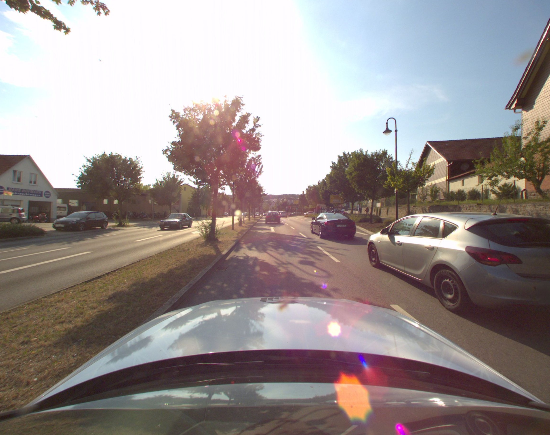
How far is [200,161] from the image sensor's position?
29.1 feet

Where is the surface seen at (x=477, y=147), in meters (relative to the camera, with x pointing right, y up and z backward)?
(24.90, 8.44, -27.92)

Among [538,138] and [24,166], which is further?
[24,166]

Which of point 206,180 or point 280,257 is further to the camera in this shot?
point 206,180

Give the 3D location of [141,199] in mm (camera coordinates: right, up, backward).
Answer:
(-28917, 3823, -50281)

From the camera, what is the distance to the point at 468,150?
27774mm

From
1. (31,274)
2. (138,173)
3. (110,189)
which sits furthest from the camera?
(138,173)

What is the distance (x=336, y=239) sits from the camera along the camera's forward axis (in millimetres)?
11903

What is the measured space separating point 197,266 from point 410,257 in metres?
4.81

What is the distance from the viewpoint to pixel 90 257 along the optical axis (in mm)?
8027

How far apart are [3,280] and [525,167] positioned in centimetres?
2217

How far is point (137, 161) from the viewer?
75.7ft

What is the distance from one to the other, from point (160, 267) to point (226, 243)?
4288 mm

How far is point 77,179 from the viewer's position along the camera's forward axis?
20632 millimetres

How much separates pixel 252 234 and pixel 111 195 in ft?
57.9

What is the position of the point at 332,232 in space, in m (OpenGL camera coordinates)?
(2.84, -0.72, -11.33)

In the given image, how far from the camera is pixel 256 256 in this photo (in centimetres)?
772

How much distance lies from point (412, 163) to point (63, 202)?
56.1 meters

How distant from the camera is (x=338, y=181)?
2932cm

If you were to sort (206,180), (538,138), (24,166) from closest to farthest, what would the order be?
(206,180), (538,138), (24,166)

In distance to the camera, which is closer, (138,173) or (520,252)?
(520,252)

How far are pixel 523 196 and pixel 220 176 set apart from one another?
2050 cm

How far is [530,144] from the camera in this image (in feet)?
43.5
